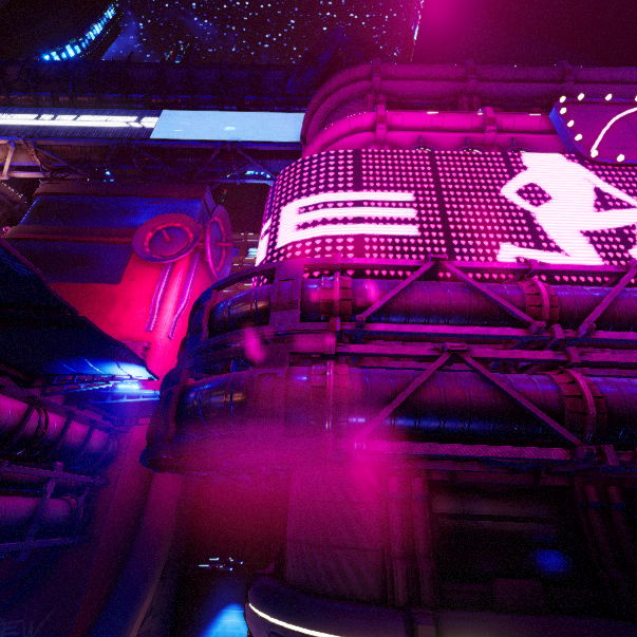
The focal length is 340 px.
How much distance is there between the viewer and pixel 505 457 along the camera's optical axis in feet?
19.8

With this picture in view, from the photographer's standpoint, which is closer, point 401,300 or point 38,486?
point 401,300

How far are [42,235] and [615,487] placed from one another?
32160 mm

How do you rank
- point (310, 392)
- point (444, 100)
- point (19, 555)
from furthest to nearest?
point (444, 100) → point (19, 555) → point (310, 392)

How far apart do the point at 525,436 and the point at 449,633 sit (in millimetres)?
4223

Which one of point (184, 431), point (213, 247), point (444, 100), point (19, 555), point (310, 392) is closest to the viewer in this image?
point (310, 392)

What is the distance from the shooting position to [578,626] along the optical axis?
6.96m

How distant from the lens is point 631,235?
1094 cm

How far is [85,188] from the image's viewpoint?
26166mm

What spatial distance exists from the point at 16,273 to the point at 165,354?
14.6 m

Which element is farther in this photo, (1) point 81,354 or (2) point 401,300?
(1) point 81,354

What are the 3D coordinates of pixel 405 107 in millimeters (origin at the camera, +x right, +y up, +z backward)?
(4761, 11590, -18360)

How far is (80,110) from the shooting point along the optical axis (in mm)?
27973

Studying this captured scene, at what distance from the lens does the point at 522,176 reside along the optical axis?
1239 centimetres

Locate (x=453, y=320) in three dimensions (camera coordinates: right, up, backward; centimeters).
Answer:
(334, -5, -832)

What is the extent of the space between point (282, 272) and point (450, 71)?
17147mm

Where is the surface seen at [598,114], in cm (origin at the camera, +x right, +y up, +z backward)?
(1200, 874, -1428)

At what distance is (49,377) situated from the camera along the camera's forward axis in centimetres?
1130

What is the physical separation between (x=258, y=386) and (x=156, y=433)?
310 centimetres

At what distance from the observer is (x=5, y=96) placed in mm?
28842

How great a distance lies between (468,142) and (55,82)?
114 ft

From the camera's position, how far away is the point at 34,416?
1195cm

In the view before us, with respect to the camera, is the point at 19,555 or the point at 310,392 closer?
the point at 310,392
